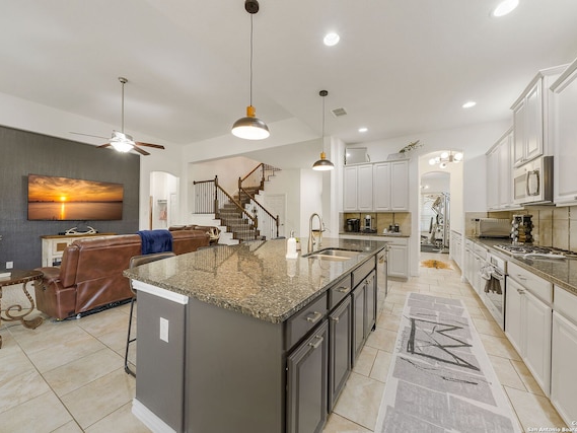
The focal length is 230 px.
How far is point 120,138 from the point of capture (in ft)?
13.1

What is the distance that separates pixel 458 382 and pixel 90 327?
12.3 feet

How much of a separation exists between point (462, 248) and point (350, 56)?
4.32 m

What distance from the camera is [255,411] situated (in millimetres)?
1033

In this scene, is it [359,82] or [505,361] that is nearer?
[505,361]

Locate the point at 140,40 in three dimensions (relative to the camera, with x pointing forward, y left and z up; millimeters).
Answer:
(3057, 1933, 2305)

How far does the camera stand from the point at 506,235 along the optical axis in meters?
3.73

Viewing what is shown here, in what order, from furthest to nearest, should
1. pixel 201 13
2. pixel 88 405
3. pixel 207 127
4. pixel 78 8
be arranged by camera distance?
pixel 207 127 > pixel 78 8 > pixel 201 13 > pixel 88 405

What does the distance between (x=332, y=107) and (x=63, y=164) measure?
6.13m

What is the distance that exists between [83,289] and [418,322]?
13.5ft

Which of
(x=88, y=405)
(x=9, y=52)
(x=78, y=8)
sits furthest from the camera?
(x=9, y=52)

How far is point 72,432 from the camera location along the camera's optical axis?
4.70 ft

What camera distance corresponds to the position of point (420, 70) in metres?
2.82

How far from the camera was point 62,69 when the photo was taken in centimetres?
374

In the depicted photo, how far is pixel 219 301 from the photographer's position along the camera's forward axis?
108 centimetres

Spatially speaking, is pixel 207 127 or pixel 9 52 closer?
pixel 9 52

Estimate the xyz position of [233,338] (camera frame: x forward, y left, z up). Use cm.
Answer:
(110, 26, -58)

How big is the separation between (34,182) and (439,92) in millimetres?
7750

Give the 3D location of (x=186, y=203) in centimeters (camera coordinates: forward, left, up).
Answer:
(774, 339, 43)

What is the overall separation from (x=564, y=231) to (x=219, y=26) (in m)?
4.21

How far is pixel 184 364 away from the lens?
1.29m

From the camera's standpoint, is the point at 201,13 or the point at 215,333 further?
the point at 201,13

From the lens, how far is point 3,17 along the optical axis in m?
2.78
